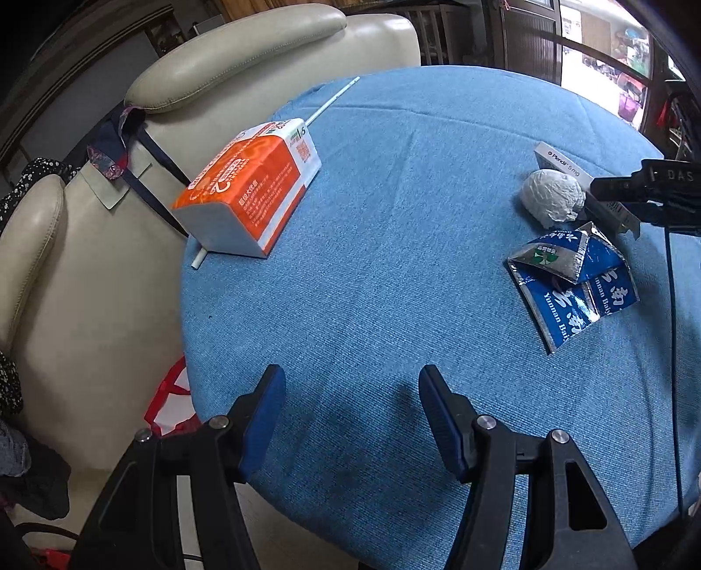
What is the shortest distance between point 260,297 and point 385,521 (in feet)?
0.592

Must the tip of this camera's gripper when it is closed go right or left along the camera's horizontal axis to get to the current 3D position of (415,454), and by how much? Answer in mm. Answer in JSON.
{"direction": "right", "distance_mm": 35}

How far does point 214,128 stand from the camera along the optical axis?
0.368m

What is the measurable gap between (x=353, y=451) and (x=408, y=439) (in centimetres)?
3.1

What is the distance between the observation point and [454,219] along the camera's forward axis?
0.645 ft

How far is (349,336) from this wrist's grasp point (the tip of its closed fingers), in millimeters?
41

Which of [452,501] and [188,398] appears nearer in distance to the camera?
[452,501]

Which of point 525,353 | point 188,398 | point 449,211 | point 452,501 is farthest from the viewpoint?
point 188,398

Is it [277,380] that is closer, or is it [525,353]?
[277,380]

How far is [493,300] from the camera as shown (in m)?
0.157

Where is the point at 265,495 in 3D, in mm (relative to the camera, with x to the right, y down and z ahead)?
(-52, 119, 128)

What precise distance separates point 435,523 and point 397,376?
9.0cm

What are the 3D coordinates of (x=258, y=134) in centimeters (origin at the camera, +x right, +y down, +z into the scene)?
(-8.6, -15.7, 20.9)

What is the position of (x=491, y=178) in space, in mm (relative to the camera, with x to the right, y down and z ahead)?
(135, -117, 212)

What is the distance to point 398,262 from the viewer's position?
190 millimetres

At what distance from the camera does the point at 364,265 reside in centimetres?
19.5

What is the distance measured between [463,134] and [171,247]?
511 mm

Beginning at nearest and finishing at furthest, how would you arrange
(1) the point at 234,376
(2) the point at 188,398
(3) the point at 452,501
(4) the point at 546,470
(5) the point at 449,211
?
(4) the point at 546,470, (3) the point at 452,501, (1) the point at 234,376, (5) the point at 449,211, (2) the point at 188,398

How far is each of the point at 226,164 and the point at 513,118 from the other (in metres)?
0.377

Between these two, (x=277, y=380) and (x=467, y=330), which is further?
(x=467, y=330)

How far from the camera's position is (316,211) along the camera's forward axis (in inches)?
9.47

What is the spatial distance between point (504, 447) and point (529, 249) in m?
0.142

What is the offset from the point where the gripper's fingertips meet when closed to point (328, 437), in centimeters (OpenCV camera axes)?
(-1.2, 4.4, 1.0)

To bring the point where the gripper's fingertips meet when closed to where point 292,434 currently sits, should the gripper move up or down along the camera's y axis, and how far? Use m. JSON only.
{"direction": "down", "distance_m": 0.046}

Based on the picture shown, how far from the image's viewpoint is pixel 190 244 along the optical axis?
275mm

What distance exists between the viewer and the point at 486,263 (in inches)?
6.74

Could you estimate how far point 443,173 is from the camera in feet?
0.749
